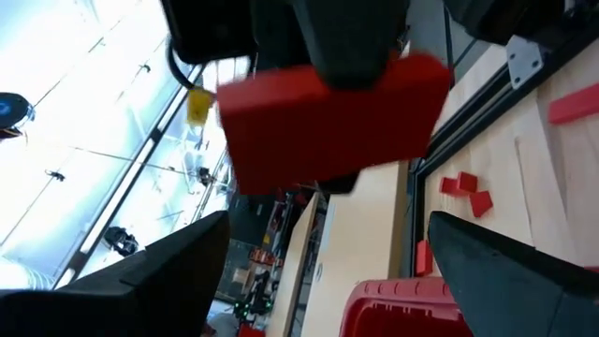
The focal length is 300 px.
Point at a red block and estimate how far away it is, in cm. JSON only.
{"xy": [309, 132], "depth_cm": 7.9}
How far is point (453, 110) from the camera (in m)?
0.637
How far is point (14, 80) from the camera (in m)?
2.280
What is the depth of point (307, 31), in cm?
8.1
